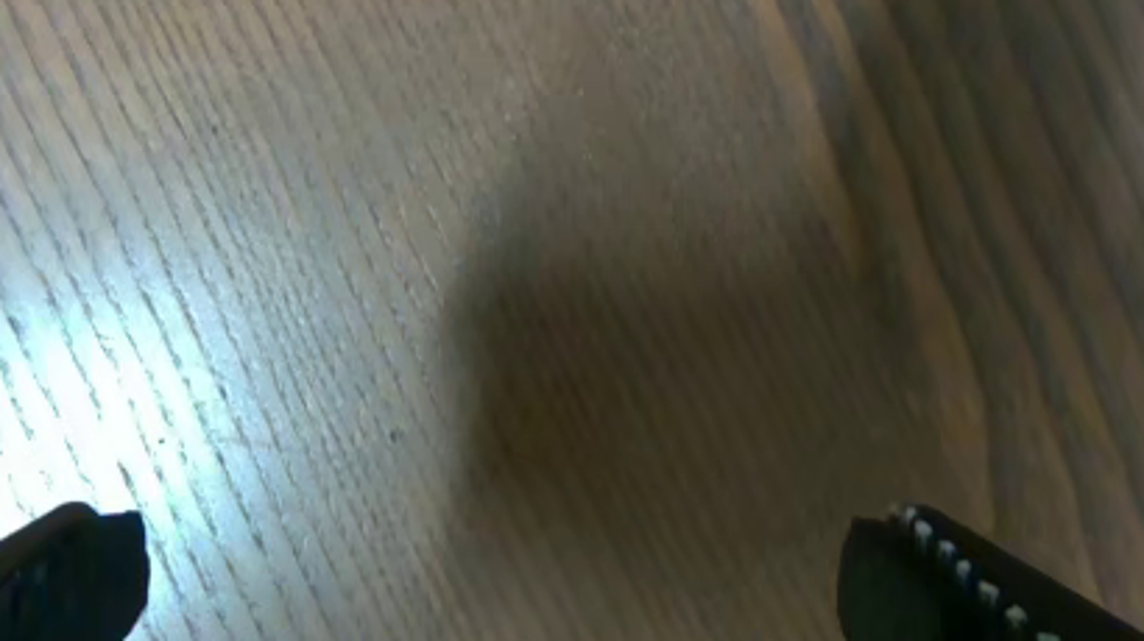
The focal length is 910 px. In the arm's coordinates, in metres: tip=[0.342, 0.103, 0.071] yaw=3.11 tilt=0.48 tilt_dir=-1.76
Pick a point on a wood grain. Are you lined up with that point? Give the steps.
Wood grain: pixel (498, 168)
Spot straight below the gripper: (460, 421)
Error right in the picture: about 0.007 m
Error up in the picture: about 0.050 m
Picture right, in the arm's axes = (cos(yaw), sin(yaw)) = (cos(3.11), sin(3.11)) = (-1.000, 0.032)
Picture up, in the arm's axes = (-sin(yaw), cos(yaw)) = (-0.032, -1.000)
Move = error right * picture right + error up * picture up = 0.007 * (-1.000, 0.032) + 0.050 * (-0.032, -1.000) = (-0.009, -0.050) m
New position = tip + move = (0.342, 0.103) + (-0.009, -0.050) = (0.333, 0.053) m
Length of the move = sqrt((-0.009)^2 + (-0.050)^2) = 0.051 m
Lined up (within 0.02 m)? 0.051 >= 0.02, so no
